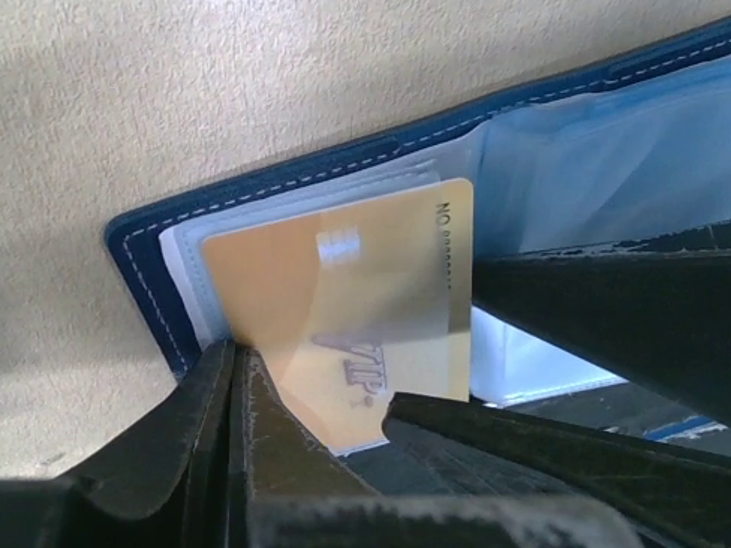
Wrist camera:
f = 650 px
What's the distance from my viewpoint to pixel [514, 169]? Tell me briefly.
=> Estimated at 0.134 m.
Check whether the distance from the camera to pixel [232, 294] exceeds 0.18 m. Reply YES or NO.
=> NO.
What's the depth to pixel [676, 41]? Tell me briefly.
=> That's 0.137 m.
Taking depth into account, what's the distance between pixel [514, 169] and pixel [605, 86]? Tell me briefly.
=> Roughly 0.024 m in a straight line.
